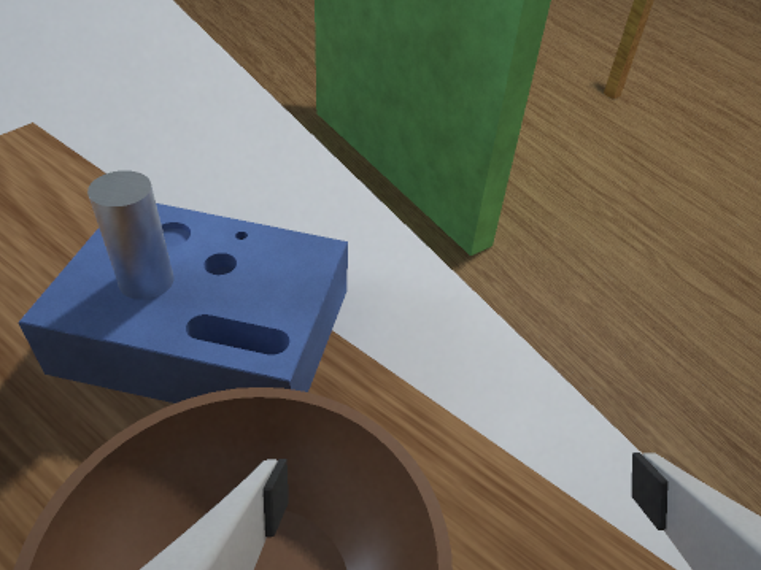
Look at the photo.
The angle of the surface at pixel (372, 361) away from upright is 84°.
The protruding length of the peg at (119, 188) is 0.045 m.
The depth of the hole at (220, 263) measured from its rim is 0.008 m.
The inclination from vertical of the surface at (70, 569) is 35°.
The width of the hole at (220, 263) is 0.013 m.
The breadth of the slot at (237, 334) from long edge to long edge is 0.012 m.
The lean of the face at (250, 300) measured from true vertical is 90°.
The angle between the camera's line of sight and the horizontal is 45°.
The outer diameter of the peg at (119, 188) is 0.021 m.
